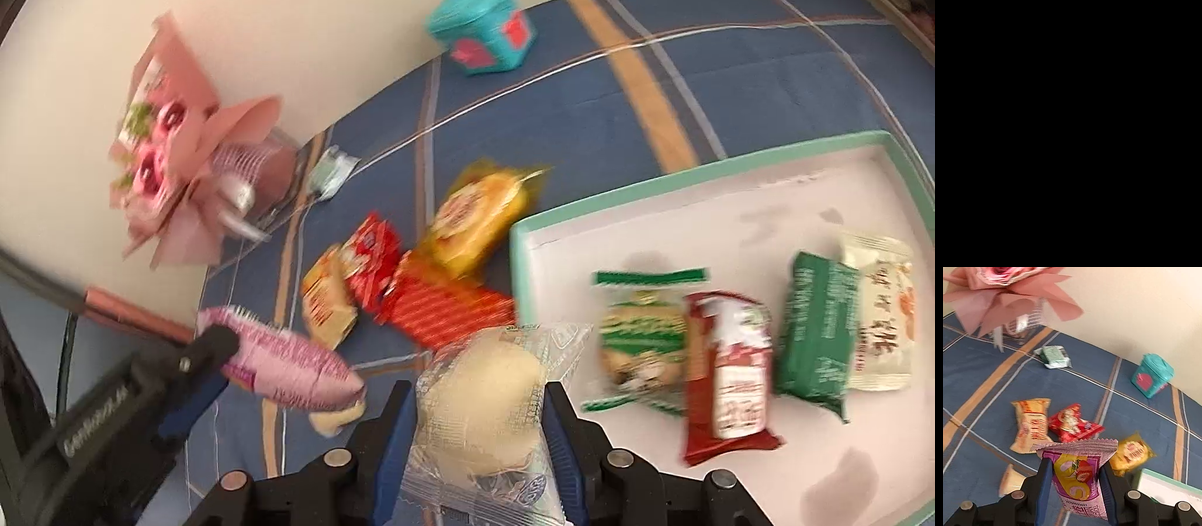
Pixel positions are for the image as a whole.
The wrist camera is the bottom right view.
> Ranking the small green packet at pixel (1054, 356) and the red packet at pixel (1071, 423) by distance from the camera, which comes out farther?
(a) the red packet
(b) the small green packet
b
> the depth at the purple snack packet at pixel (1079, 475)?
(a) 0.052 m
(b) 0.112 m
b
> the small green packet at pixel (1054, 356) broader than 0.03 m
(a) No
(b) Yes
b
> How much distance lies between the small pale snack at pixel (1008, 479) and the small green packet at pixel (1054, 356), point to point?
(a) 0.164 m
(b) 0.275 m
b
